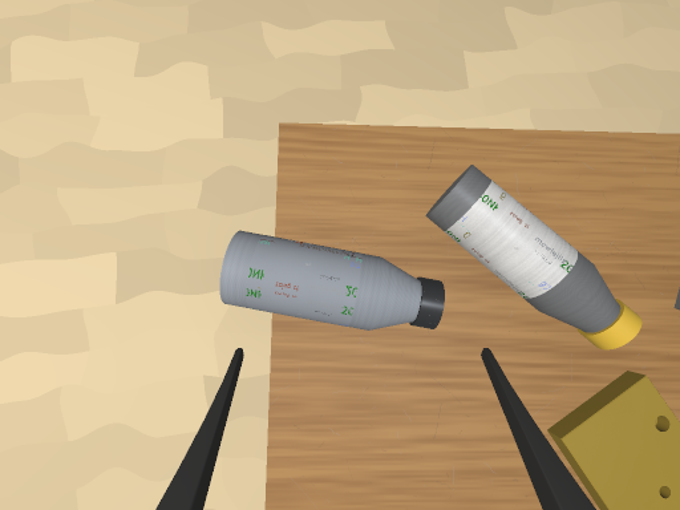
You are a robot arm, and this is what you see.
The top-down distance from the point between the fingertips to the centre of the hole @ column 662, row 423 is 20 centimetres.
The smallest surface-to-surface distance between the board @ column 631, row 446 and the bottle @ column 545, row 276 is 3 centimetres.
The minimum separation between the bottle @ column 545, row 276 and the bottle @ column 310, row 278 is 3 centimetres.
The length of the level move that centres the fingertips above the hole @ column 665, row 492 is 21 centimetres.
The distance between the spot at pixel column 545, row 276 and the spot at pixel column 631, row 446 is 12 centimetres.
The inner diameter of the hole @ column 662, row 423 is 1 centimetre.
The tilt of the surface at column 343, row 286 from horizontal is 0 degrees.
